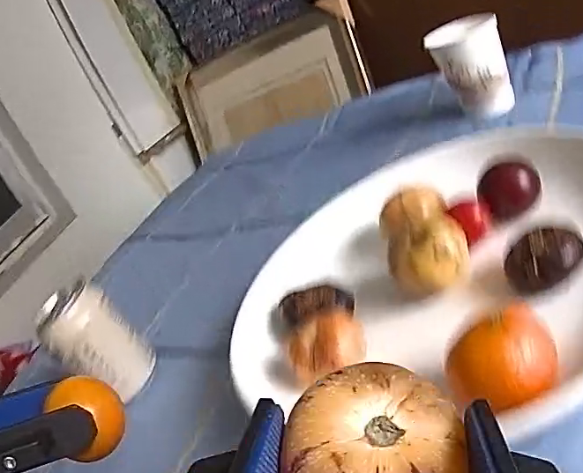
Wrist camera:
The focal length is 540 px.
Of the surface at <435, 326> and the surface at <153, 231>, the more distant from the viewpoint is the surface at <153, 231>.
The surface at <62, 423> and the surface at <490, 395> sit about 0.165 metres from each other.
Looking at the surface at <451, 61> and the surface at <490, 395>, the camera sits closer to the surface at <490, 395>.
